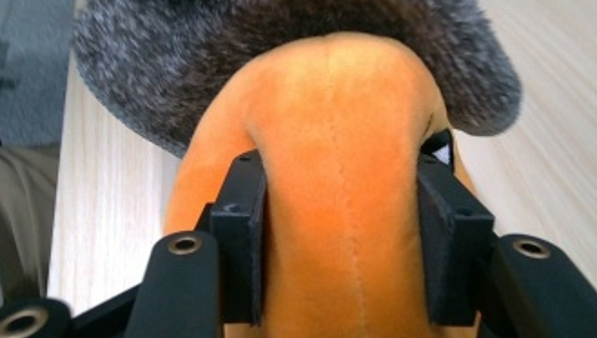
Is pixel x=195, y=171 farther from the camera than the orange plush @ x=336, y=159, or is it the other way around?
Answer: Pixel x=195, y=171
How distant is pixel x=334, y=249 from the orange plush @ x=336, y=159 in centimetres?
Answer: 1.9 cm
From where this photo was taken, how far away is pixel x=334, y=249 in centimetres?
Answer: 8.0 cm
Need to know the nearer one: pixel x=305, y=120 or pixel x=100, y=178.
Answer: Pixel x=305, y=120
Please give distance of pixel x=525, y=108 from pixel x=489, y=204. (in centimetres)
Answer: 9.6 cm
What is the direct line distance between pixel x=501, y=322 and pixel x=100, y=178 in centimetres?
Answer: 21.6 cm
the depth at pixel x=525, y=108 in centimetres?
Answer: 28.0 cm
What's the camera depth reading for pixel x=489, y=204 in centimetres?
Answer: 23.0 cm
